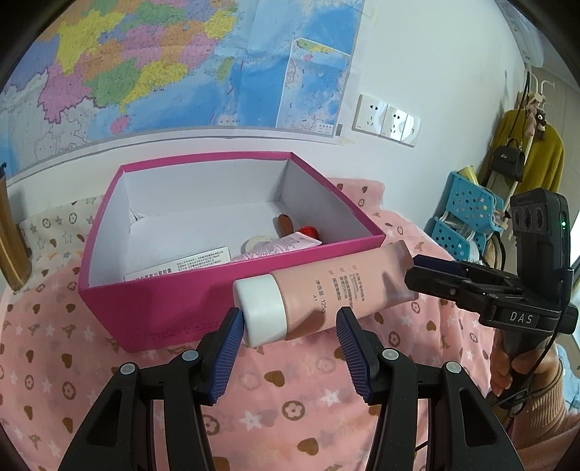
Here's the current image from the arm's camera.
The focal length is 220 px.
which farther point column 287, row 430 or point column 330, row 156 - Point column 330, row 156.
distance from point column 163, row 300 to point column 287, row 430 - 153 millimeters.
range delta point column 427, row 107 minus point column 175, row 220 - 107 millimeters.
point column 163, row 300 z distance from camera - 145 millimeters.
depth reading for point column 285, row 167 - 382 millimeters.
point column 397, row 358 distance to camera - 73 millimeters.
